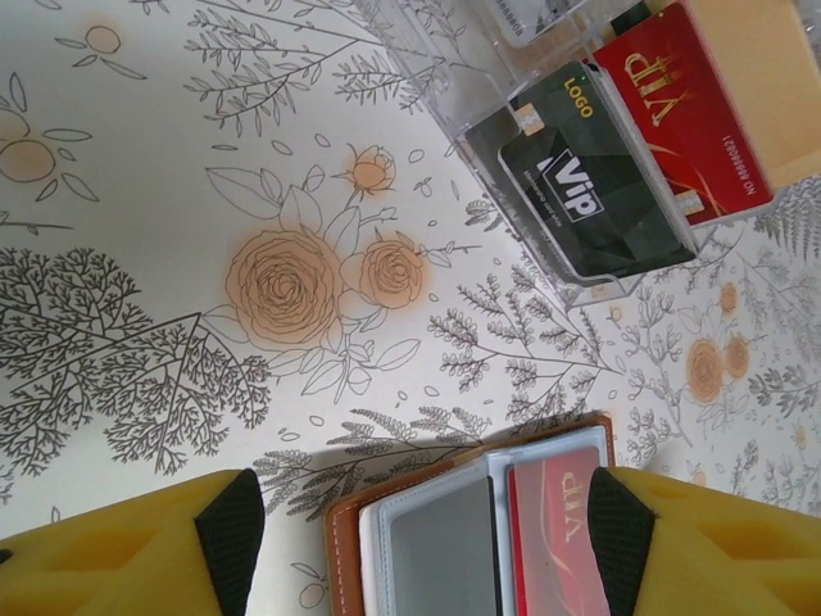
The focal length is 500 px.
| left/right shift for the red credit card at (660, 67) | right: 9 centimeters |
| the red credit card at (660, 67) along-axis offset from the fingertips | 13 centimeters |
